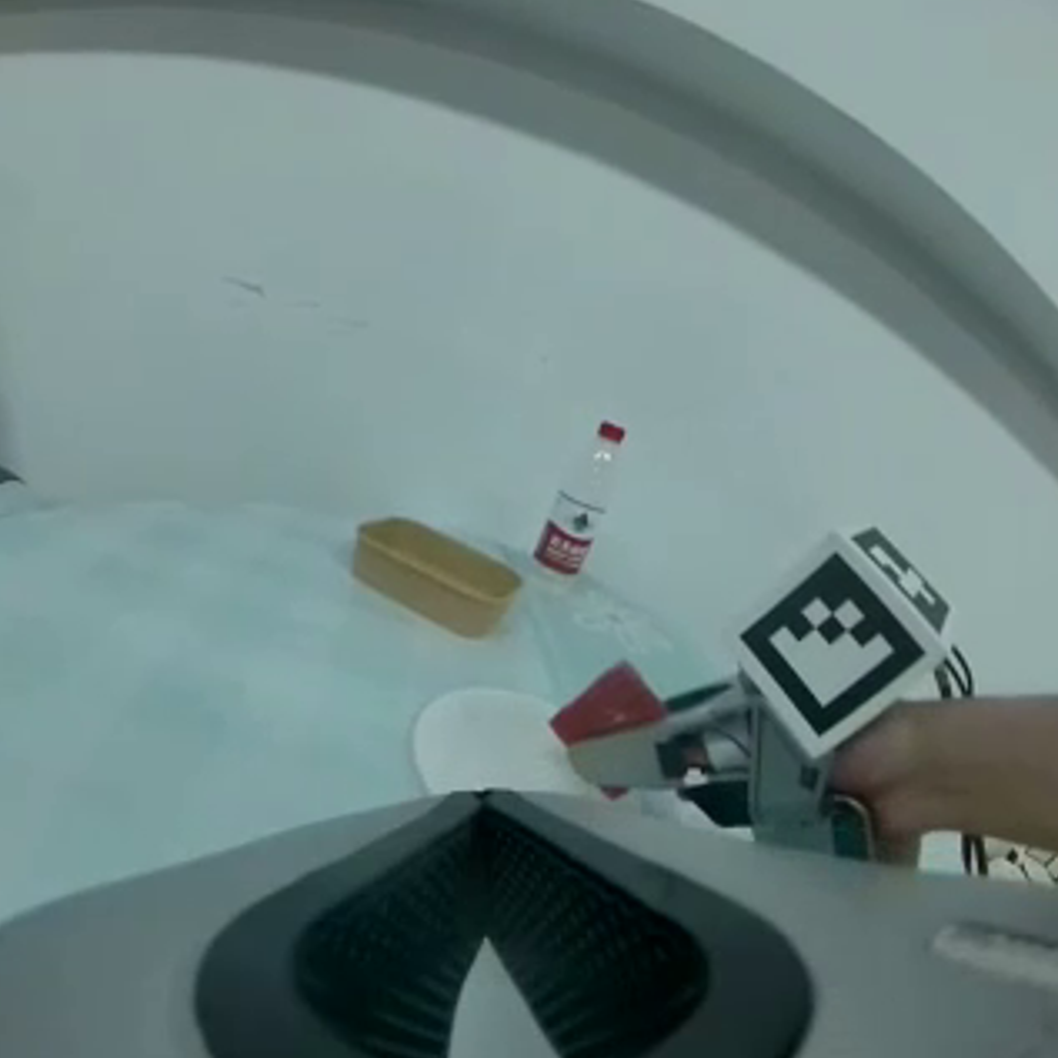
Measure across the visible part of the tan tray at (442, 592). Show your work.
Actual size ≈ 15.0 cm
Edges: (358, 537), (501, 609)
Apparent size = √((501 − 358)² + (609 − 537)²) = 160 px
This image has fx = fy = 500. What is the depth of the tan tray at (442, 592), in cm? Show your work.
Distance = focal length × actual size / apparent size = 500 × 15.0 / 160 = 46.9 cm
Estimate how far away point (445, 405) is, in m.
0.72
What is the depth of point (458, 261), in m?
0.65
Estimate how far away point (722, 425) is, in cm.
71.0
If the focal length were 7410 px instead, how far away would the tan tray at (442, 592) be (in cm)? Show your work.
Distance = focal length × actual size / apparent size = 7410 × 15.0 / 160 = 694.7 cm
